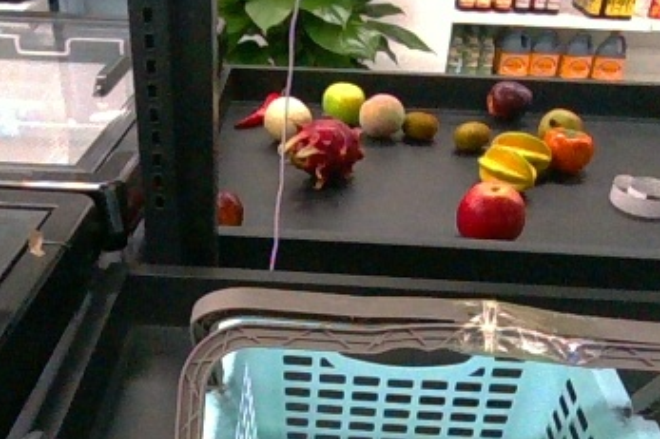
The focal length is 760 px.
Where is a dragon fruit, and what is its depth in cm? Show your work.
Position in the image: (324, 147)
Endpoints: (305, 127), (350, 172)
Apparent size = sqrt((350 - 305)^2 + (172 - 127)^2) = 64 px
True size ≈ 10.7 cm
Depth = focal length * true size / apparent size = 760 * 10.7 / 64 = 127.1 cm
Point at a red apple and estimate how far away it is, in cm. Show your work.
Position in the image: (493, 208)
Endpoints: (459, 208), (525, 212)
Apparent size = sqrt((525 - 459)^2 + (212 - 208)^2) = 66 px
True size ≈ 9.3 cm
Depth = focal length * true size / apparent size = 760 * 9.3 / 66 = 107.1 cm
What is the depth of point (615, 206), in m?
1.256
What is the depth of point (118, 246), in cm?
90.6
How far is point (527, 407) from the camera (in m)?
0.632
